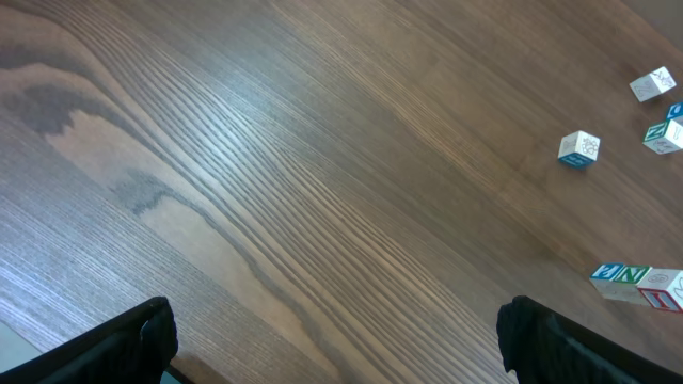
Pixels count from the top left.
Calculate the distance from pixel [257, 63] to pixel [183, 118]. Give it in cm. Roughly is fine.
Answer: 11 centimeters
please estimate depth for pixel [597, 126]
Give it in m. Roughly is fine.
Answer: 0.46 meters
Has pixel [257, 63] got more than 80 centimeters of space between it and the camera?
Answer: No
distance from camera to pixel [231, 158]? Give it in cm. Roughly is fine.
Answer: 38 centimeters
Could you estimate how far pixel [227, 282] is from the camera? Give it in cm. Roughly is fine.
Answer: 35 centimeters
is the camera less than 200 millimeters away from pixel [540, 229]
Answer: No
